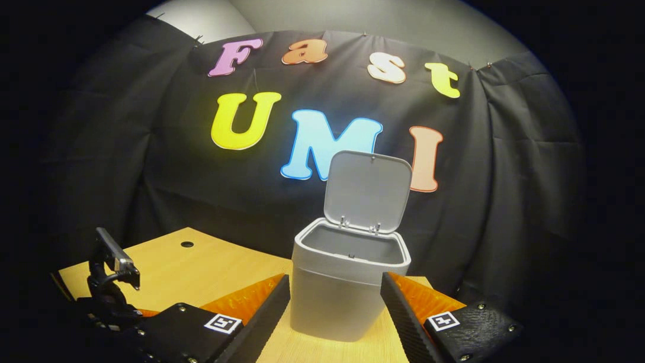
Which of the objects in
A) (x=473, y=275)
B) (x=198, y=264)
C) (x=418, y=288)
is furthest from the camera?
(x=473, y=275)

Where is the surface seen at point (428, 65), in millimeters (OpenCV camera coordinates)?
(526, -709, 681)

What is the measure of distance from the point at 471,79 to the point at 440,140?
0.573m

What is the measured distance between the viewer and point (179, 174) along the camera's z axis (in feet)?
2.146

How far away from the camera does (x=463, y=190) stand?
642mm

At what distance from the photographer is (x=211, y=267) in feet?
1.572

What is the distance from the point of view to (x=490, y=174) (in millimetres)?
608

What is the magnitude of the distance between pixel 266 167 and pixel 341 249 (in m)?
0.456

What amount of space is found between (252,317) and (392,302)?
0.092 m

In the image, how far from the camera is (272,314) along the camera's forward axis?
0.090 m

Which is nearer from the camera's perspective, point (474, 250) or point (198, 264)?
point (198, 264)

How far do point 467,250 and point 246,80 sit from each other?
4.481 ft

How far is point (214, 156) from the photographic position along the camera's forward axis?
70.0cm

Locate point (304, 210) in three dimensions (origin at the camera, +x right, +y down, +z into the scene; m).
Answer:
(-0.069, 0.122, 0.694)

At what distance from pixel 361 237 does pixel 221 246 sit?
0.572 m

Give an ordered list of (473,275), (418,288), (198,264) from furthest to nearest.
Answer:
(473,275)
(198,264)
(418,288)

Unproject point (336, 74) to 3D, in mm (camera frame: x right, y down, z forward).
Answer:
(49, -542, 713)

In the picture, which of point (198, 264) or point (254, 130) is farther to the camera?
point (254, 130)

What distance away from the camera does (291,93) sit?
71.8 centimetres

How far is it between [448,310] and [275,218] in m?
0.693

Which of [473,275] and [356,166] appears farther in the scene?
[473,275]

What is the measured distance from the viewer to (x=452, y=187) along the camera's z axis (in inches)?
25.67

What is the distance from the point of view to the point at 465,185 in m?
0.641
